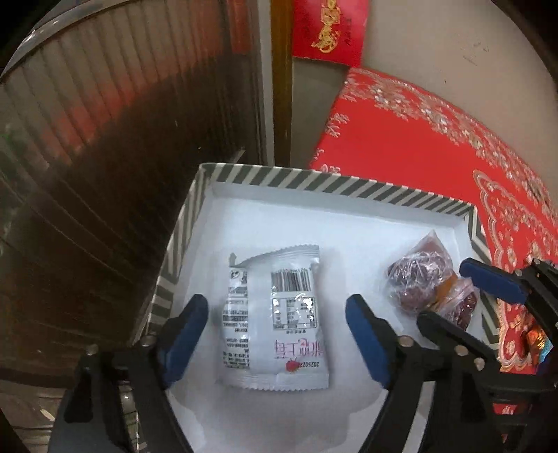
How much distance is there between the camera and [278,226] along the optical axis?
0.15 metres

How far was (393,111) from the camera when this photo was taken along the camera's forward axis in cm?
25.0

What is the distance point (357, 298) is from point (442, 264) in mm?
60

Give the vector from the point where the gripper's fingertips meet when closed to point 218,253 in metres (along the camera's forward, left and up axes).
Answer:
(0.007, 0.038, 0.025)

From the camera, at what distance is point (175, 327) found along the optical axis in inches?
3.19

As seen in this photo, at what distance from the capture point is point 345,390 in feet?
0.33

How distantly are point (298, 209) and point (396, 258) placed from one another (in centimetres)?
8.2

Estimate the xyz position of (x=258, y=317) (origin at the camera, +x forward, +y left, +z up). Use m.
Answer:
(0.106, 0.009, -0.040)

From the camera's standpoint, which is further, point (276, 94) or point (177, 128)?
point (276, 94)

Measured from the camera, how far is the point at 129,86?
155 mm

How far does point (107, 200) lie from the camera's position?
7.62 inches

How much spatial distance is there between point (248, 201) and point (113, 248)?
0.21m

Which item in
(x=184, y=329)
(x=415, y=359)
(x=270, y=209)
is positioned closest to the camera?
(x=415, y=359)

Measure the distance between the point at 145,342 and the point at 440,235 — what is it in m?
0.22

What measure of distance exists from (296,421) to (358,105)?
1.172 feet

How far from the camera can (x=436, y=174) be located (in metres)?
0.19

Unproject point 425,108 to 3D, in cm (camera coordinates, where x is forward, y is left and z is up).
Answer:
(27.5, -28.5, 25.0)

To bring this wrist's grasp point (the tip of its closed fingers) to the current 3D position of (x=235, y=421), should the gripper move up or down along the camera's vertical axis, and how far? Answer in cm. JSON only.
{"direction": "down", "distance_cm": 7.4}

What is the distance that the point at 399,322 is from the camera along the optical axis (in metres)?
0.12

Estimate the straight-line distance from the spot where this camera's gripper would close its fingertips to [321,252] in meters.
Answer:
0.04

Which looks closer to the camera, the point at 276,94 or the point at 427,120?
the point at 427,120

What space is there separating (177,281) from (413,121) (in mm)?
365

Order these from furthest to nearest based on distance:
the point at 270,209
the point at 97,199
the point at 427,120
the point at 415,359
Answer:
1. the point at 427,120
2. the point at 97,199
3. the point at 270,209
4. the point at 415,359

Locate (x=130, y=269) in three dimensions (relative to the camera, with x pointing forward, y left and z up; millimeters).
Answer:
(261, 214, -43)

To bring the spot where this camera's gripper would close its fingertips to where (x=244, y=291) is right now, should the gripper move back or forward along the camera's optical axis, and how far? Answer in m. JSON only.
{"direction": "back", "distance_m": 0.020}

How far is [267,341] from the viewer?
0.10 m

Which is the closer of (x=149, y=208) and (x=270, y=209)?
(x=270, y=209)
